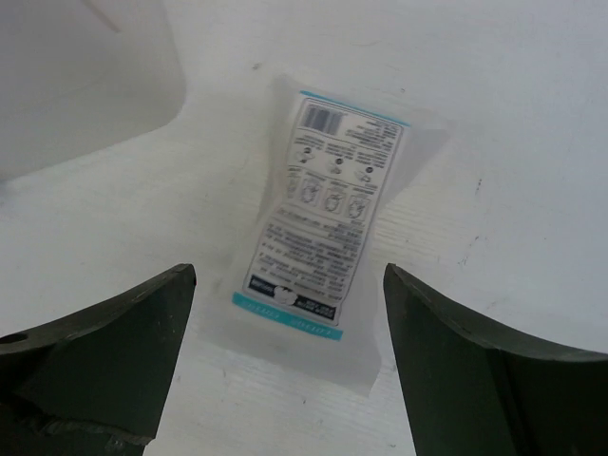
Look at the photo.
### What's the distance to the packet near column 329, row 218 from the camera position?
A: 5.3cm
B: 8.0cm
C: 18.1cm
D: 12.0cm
C

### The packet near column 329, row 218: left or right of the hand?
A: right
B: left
A

